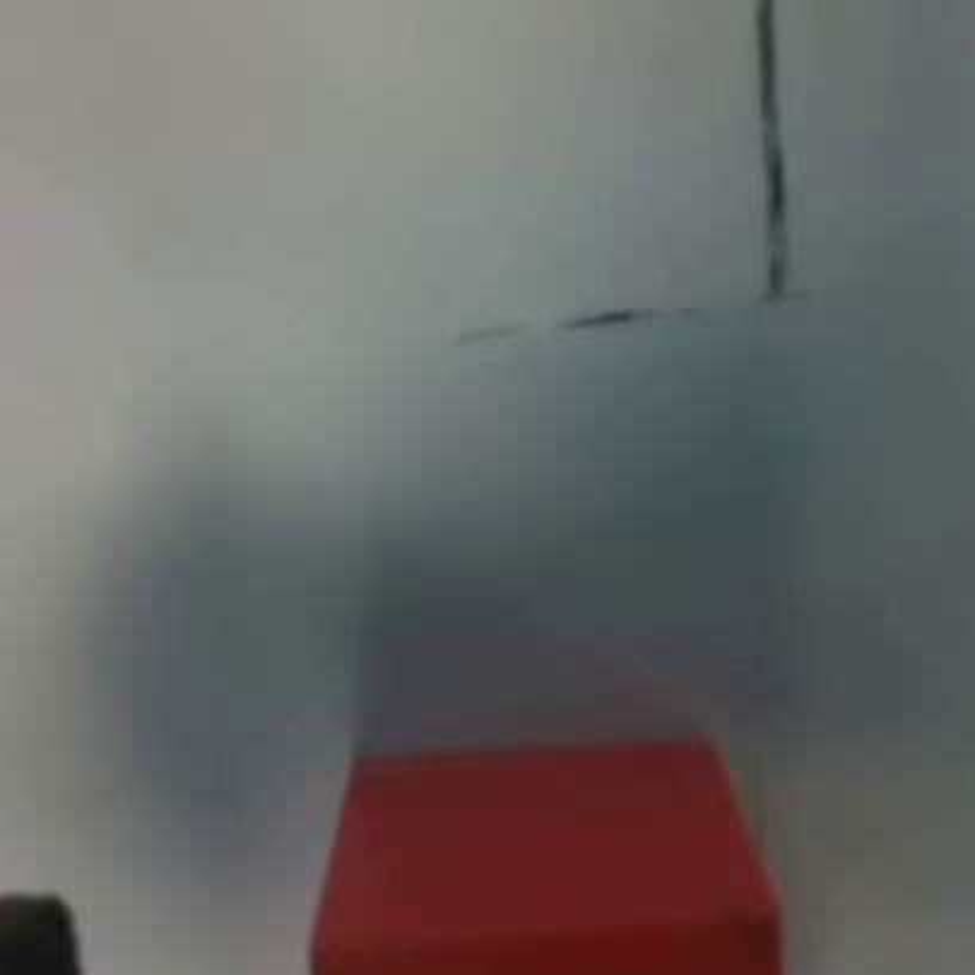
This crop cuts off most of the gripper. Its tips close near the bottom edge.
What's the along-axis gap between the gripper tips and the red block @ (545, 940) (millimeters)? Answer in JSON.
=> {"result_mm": 6}
